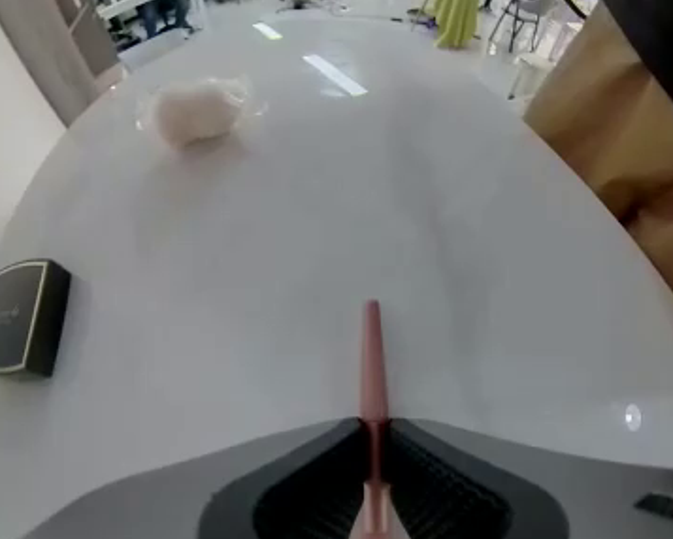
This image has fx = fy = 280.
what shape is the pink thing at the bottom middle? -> long, thin and tapered
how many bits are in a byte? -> eight bits
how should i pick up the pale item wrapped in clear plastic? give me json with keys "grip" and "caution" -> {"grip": "hold it gently around the sides", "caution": "don't squeeze hard, it may be soft and the loose plastic could slip"}
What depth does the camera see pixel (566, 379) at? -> 9.9cm.
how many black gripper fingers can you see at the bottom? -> there are two black gripper fingers.
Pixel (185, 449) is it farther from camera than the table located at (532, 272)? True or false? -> False.
